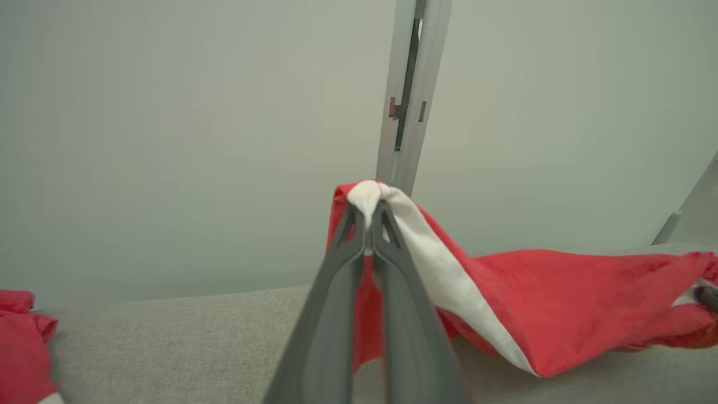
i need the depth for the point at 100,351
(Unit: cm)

18.7 cm

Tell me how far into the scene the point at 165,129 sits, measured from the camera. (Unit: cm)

41.1 cm

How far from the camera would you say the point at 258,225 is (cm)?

52.0 cm

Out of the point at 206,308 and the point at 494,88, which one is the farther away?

the point at 494,88

